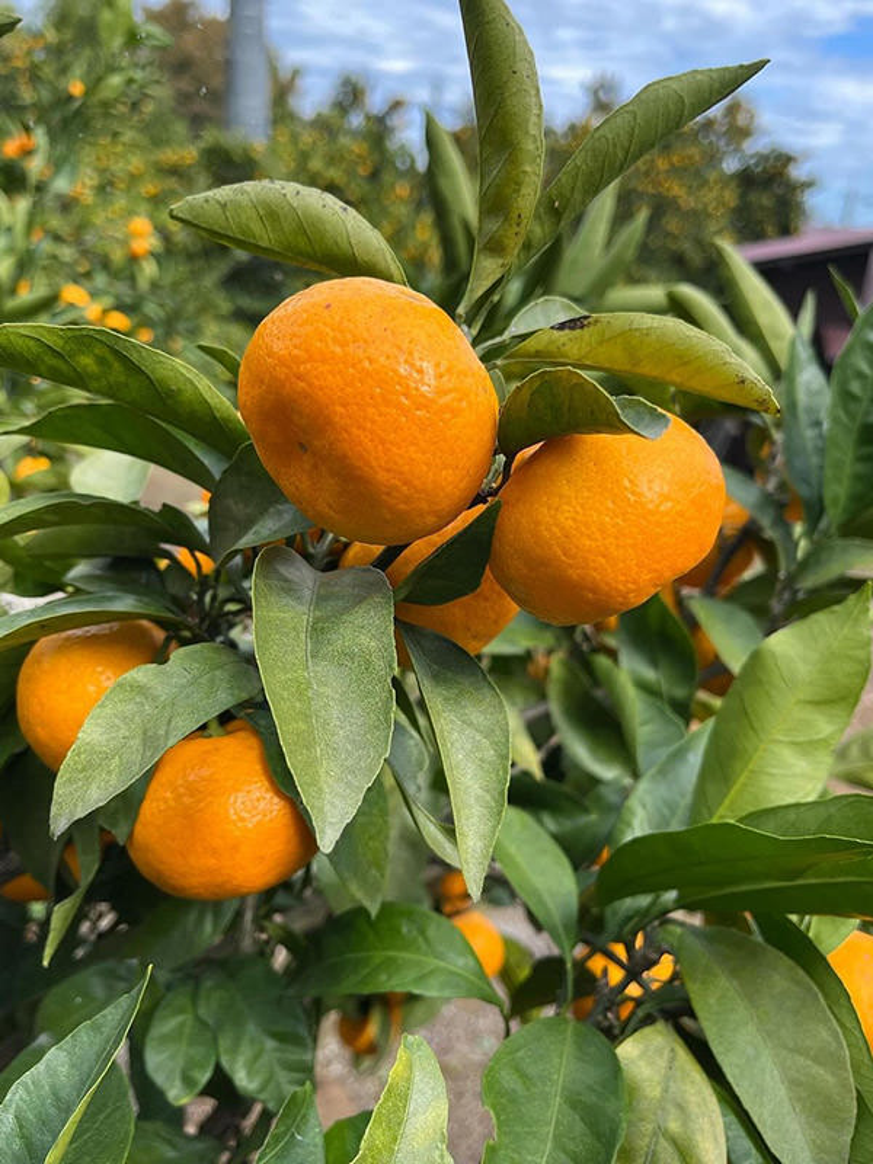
| required jaw opening for the green leaf at pixel (325,680) | 0.032 meters |
| approx. length of the green leaf at pixel (325,680) | 0.074 meters |
| the ripe orange at pixel (370,409) real width | 0.066 meters |
| the ripe orange at pixel (370,409) camera distance | 0.352 meters |
